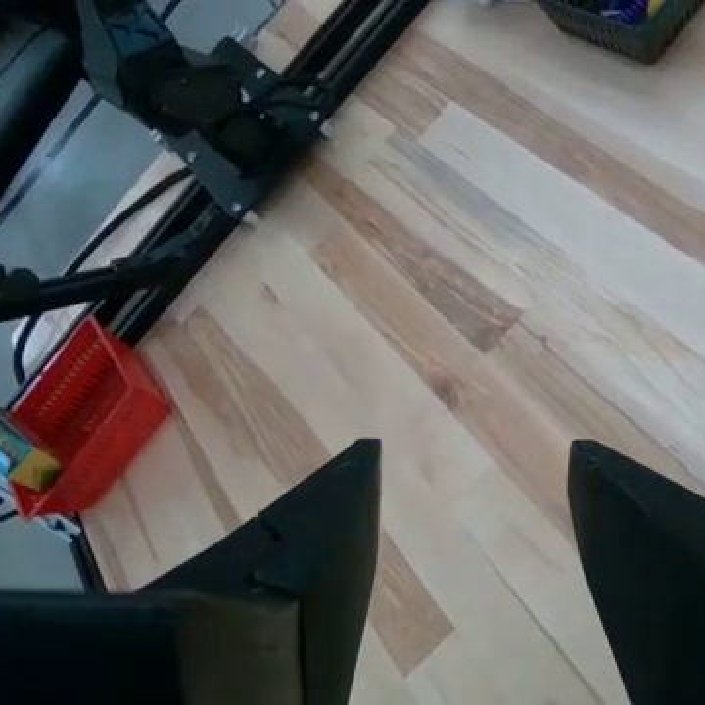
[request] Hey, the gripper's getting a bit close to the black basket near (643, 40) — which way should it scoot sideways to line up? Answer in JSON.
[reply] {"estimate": "right"}
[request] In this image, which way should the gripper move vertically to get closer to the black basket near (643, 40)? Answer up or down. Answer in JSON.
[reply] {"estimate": "up"}
